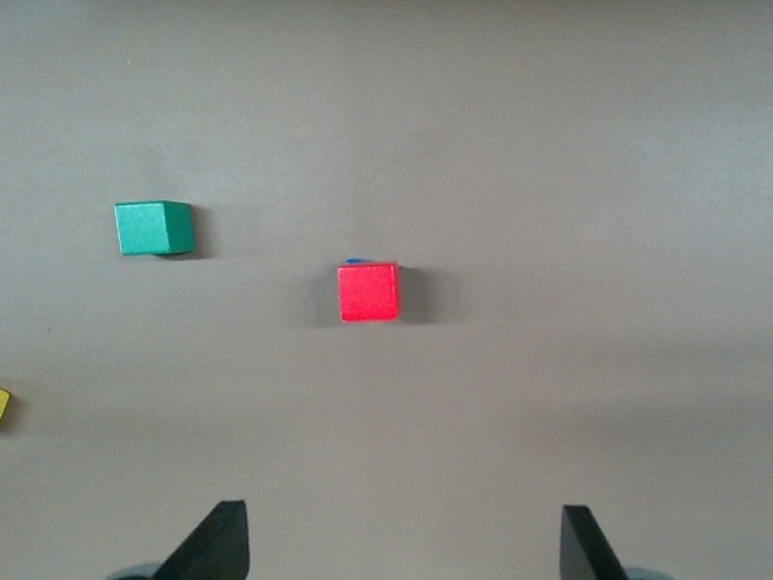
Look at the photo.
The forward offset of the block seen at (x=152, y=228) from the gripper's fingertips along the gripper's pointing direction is 350 millimetres.
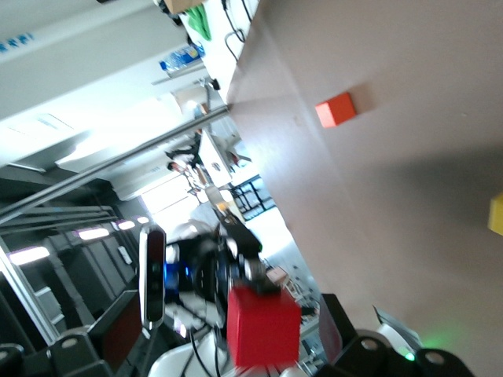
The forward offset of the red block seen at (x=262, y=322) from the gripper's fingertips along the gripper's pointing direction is 69 millimetres.
